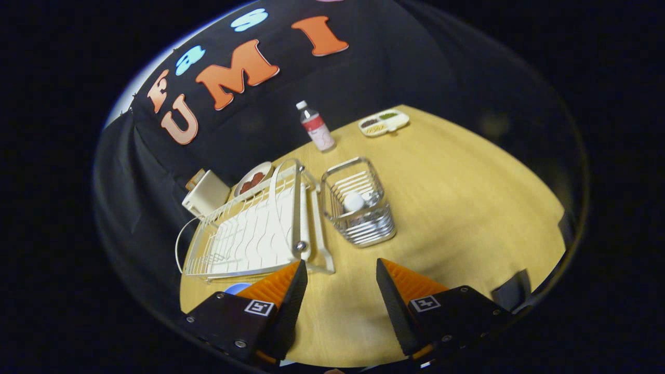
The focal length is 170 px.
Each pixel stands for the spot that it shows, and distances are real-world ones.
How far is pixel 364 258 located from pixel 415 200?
0.14 meters

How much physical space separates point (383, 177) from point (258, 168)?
1.751ft

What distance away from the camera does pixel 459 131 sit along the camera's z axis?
1.112ft

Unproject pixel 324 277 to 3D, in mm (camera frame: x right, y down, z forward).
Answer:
(-19, 156, 244)

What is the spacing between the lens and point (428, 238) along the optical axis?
0.22 meters

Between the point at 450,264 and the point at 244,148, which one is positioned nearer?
the point at 450,264

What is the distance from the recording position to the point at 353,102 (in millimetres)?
597

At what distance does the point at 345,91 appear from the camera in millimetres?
557

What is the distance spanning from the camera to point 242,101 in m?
0.54

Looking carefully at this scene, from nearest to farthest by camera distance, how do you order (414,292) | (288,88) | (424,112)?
(414,292)
(424,112)
(288,88)

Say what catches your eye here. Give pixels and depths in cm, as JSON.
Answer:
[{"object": "table", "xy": [442, 208], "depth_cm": 24.7}, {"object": "dish rack", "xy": [249, 234], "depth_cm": 39.3}]

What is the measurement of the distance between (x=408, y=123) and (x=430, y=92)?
34.5 cm

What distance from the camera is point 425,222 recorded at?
0.24 m

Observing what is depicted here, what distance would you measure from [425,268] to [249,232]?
41.0 cm

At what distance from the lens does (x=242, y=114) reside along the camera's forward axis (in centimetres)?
58.3

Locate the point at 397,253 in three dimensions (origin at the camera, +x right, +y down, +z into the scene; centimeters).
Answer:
(9.0, 10.2, 22.9)

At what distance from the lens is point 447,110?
0.59 metres

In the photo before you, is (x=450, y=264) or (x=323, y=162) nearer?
(x=450, y=264)
